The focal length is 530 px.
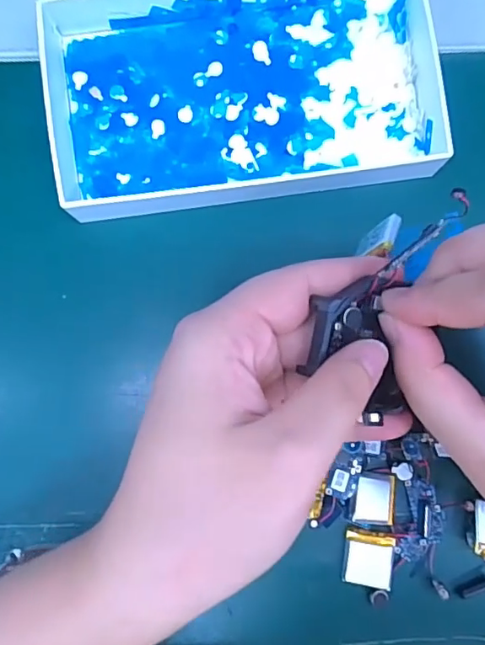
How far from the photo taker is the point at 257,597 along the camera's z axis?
0.238 m

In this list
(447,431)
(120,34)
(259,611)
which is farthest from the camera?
(120,34)

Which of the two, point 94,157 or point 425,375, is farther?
point 94,157

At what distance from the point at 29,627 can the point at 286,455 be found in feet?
0.316

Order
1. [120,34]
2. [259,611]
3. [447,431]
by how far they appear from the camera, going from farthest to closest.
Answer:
[120,34] → [259,611] → [447,431]

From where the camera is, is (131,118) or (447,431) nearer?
(447,431)

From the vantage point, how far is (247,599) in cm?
23.8

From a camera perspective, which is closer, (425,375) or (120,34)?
(425,375)

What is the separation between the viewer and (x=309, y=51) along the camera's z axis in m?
0.255

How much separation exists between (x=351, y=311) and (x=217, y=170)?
0.363ft

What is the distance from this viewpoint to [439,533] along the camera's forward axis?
0.235 meters

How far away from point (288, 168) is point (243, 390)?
0.134m

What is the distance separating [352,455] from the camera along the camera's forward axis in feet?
0.748

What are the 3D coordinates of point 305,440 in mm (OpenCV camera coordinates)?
(18, 34, 150)

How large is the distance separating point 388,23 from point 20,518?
29.1 cm

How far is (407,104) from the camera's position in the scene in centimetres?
25.3

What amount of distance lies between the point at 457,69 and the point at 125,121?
0.556 ft

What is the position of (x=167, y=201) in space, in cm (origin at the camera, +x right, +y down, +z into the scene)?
(-3.6, -5.8, 25.5)

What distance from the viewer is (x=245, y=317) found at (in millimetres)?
167

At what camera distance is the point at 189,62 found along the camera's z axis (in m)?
0.260

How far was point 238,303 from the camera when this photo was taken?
17.1 cm

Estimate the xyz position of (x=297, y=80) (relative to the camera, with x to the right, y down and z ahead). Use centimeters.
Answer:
(2.7, -11.8, 25.4)

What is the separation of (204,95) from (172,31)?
0.037m
